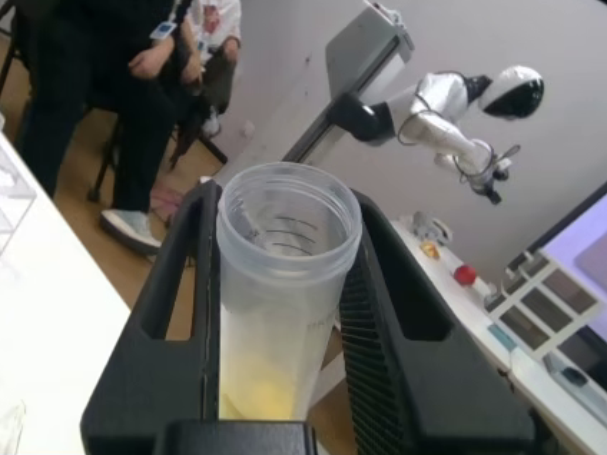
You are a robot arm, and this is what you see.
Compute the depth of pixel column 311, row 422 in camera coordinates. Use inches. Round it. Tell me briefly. From the lens, pixel column 311, row 422 is about 70 inches away.
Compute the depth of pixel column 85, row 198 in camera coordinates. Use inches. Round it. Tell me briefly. From the lens, pixel column 85, row 198 is about 72 inches away.
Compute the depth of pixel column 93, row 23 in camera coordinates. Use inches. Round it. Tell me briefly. From the lens, pixel column 93, row 23 is about 53 inches away.
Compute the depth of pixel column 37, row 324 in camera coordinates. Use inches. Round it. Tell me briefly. From the lens, pixel column 37, row 324 is about 13 inches away.
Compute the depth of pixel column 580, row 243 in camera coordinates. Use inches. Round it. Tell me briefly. From the lens, pixel column 580, row 243 is about 98 inches away.
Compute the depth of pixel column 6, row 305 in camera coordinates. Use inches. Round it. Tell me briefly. From the lens, pixel column 6, row 305 is about 13 inches away.
